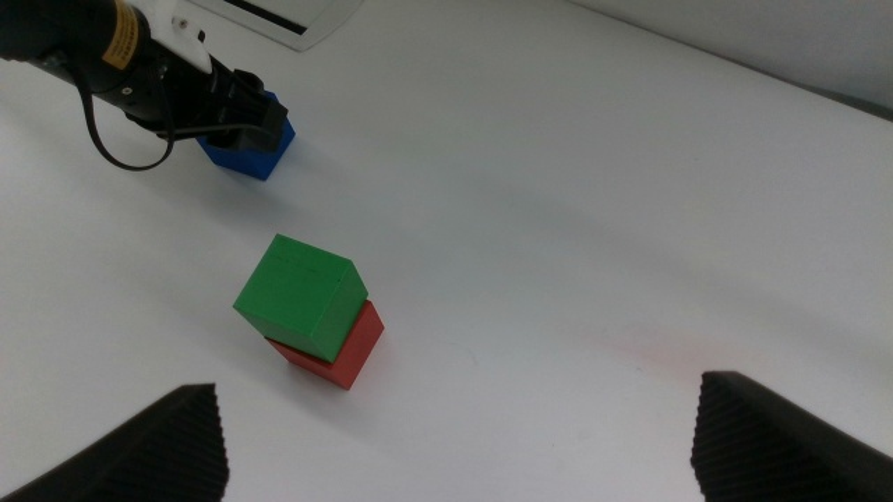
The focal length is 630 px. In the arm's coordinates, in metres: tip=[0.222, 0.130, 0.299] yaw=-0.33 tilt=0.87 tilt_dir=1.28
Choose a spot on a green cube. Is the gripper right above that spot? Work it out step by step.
Green cube: pixel (302, 297)
Spot straight below the gripper: below the picture
Error right in the picture ≈ -0.093 m
Error up in the picture ≈ 0.117 m
Picture right, in the arm's axes = (cos(yaw), sin(yaw)) = (cos(-0.33), sin(-0.33)) = (0.946, -0.324)
Picture up, in the arm's axes = (-sin(yaw), cos(yaw)) = (0.324, 0.946)
Move = error right * picture right + error up * picture up = -0.093 * (0.946, -0.324) + 0.117 * (0.324, 0.946) = (-0.050, 0.141) m
Target = tip + move = (0.222, 0.130) + (-0.050, 0.141) = (0.172, 0.271) m
Distance to move = sqrt((-0.050)^2 + 0.141^2) = 0.150 m
Lined up (within 0.02 m)? 0.150 >= 0.02, so no
